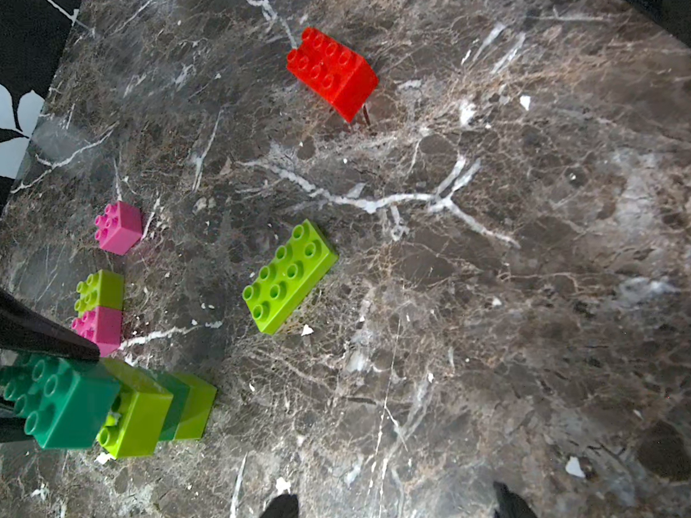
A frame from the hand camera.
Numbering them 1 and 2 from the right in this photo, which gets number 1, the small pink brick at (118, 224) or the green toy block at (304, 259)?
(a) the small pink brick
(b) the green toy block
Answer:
b
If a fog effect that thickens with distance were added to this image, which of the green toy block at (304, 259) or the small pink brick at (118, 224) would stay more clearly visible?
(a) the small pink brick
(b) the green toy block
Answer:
b
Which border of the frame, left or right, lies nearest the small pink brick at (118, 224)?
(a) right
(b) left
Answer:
b
